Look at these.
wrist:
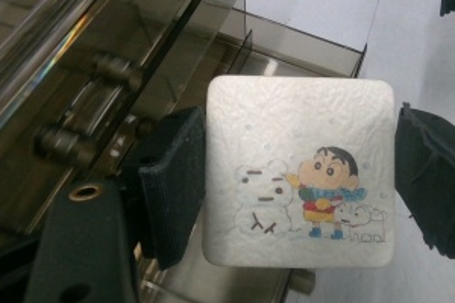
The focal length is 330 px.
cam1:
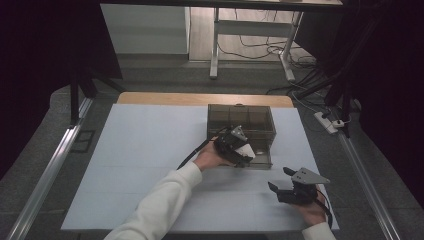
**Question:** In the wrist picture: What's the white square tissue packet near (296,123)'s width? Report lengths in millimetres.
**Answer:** 52 millimetres

